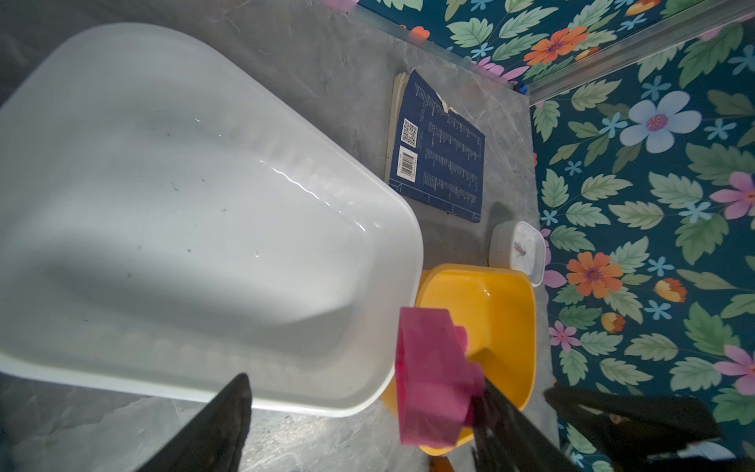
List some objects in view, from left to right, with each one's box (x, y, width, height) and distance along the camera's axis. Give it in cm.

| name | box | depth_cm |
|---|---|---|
| white plastic tray | [0, 24, 422, 392] | 18.1 |
| yellow plastic container | [381, 264, 155, 192] | 39.3 |
| blue book | [385, 71, 100, 151] | 34.0 |
| small white container | [489, 221, 56, 66] | 40.9 |

